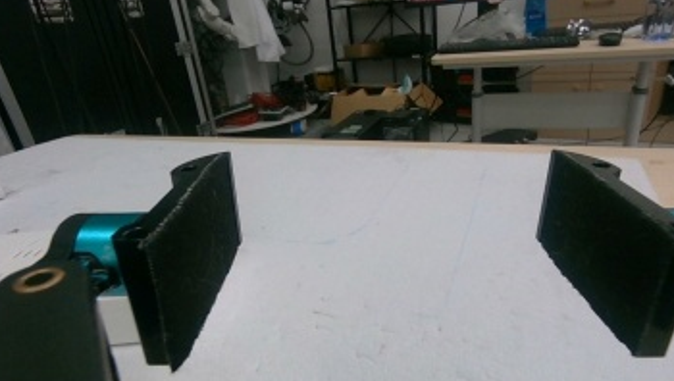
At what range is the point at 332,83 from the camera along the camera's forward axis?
331.3 cm

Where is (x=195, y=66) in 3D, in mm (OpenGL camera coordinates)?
(-847, 746, -2567)

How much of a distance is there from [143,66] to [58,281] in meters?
2.139

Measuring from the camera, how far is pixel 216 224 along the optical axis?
0.328ft

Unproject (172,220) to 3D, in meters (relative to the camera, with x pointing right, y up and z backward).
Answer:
(-0.031, -0.006, -0.080)

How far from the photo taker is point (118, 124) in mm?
1822

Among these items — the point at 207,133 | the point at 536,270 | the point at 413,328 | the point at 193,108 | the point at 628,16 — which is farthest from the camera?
the point at 207,133

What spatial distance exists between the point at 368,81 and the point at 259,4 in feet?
3.331

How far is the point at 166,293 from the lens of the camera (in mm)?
76

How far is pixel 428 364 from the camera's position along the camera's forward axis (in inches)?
7.03

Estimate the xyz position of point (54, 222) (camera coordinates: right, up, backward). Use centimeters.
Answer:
(-24.7, -2.8, -37.6)

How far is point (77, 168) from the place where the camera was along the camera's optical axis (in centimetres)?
52.2

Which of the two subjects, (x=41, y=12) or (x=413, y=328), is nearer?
(x=413, y=328)

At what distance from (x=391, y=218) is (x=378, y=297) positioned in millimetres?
91

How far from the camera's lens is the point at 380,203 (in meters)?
0.332

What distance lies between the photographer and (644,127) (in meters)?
2.018

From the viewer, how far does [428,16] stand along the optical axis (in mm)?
2869

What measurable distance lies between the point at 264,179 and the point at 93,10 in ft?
5.638

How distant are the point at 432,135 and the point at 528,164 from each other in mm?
2172

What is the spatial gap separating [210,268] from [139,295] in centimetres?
2.2

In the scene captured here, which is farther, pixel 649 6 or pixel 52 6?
pixel 52 6

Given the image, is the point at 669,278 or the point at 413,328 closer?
the point at 669,278

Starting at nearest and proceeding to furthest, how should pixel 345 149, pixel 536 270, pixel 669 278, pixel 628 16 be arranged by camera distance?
pixel 669 278 → pixel 536 270 → pixel 345 149 → pixel 628 16
